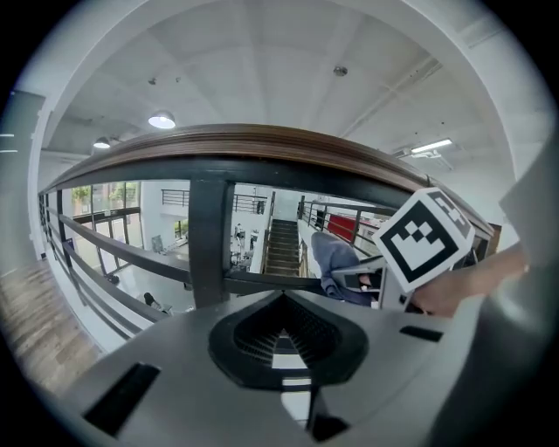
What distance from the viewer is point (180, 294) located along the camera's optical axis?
3797mm

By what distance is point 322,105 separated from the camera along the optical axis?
2.68m

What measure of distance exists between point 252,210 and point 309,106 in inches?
191.83

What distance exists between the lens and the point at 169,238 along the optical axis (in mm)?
6743

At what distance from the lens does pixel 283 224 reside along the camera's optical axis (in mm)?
5979

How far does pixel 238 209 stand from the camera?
6.35 meters

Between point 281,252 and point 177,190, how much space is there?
633.8 cm

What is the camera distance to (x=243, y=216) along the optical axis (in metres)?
6.22

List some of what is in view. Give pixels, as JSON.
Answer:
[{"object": "handrail", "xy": [263, 140]}]

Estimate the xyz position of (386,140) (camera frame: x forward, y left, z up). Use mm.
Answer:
(3155, -3361, 2752)

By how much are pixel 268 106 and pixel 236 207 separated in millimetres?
4508

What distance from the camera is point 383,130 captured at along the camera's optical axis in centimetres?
277.4

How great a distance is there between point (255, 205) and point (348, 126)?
16.600ft

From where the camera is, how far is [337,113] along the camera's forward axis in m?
2.84

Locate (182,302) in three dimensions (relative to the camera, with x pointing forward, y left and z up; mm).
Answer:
(3499, 3417, -2649)
